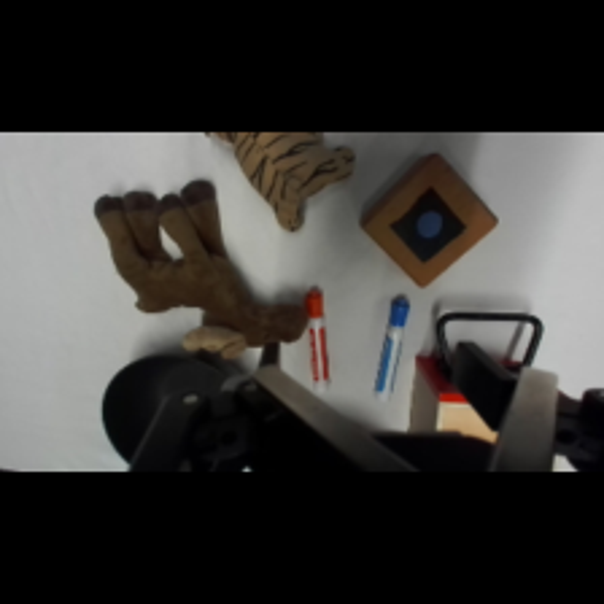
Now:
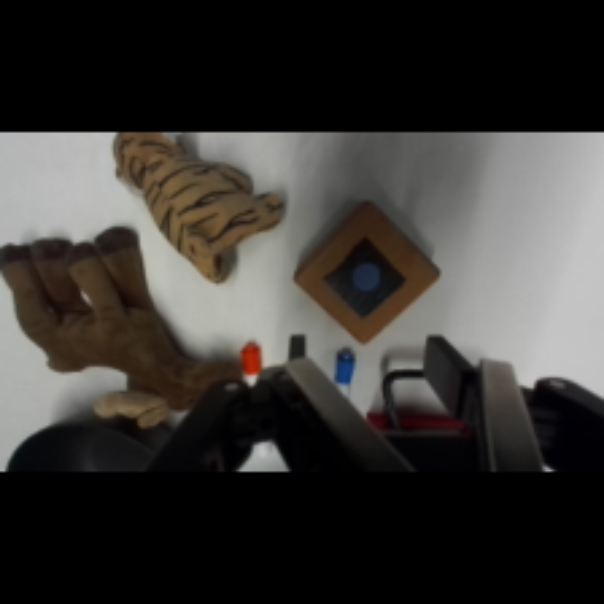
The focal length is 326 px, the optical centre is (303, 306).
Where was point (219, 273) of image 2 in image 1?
[298, 220]
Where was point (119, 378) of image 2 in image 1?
[192, 320]
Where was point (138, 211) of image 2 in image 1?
[219, 165]
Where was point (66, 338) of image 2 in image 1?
[157, 279]
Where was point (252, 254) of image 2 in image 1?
[318, 205]
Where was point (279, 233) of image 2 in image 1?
[346, 185]
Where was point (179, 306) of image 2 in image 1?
[250, 254]
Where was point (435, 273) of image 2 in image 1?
[493, 221]
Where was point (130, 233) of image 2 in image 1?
[210, 186]
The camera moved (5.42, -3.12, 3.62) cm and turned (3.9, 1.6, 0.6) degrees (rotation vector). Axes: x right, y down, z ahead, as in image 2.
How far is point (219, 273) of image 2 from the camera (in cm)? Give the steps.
Same point in image 1: (298, 220)
Lens distortion: small
With the camera's turn undone = (298, 220) rotated by (-3.9, -1.6, -0.6) degrees = (288, 243)
Disparity in x = 288 − 219 = 69 px
Pixels from centre = 288 − 303 = -15 px
Depth = (focal length × move right − pixels from centre × move ahead) ÷ disparity = (326 × 5.42 − (-15) × 3.62) ÷ 69 = (1766.92 − (-54.3)) ÷ 69 = 1821.22 ÷ 69 = 26.4 cm
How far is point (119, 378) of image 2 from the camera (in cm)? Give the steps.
Same point in image 1: (192, 320)
Lens distortion: small
With the camera's turn undone = (192, 320) rotated by (-3.9, -1.6, -0.6) degrees = (181, 344)
Disparity in x = 181 − 119 = 62 px
Pixels from centre = 181 − 303 = -122 px
Depth = (focal length × move right − pixels from centre × move ahead) ÷ disparity = (326 × 5.42 − (-122) × 3.62) ÷ 62 = (1766.92 − (-441.64)) ÷ 62 = 2208.56 ÷ 62 = 35.6 cm
